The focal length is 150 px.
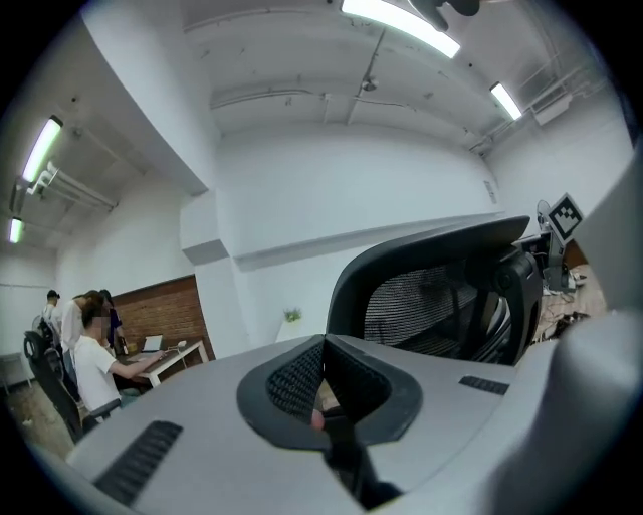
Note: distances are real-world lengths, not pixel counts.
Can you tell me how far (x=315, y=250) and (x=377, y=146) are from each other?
67.00 inches

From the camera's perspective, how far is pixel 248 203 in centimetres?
141.2

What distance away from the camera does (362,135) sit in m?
1.76

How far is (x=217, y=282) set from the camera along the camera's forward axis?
124.2cm

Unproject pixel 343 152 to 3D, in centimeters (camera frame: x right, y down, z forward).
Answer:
(25.9, -130.9, 166.2)

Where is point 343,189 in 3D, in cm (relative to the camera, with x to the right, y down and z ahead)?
(22.9, -74.8, 158.2)

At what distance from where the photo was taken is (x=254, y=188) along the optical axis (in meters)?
1.44

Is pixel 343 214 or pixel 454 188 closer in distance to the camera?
pixel 343 214

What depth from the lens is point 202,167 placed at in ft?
3.49

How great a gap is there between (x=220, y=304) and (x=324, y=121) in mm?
2434

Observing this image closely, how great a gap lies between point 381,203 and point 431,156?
5.273 ft

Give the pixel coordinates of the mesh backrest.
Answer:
[442,292]

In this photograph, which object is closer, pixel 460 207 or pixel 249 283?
pixel 249 283

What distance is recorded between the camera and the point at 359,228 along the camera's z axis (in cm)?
154.6

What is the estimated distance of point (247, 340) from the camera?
1.21 m

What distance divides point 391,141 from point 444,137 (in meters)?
1.55

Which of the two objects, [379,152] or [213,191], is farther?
[379,152]

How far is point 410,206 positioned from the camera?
1.70 m
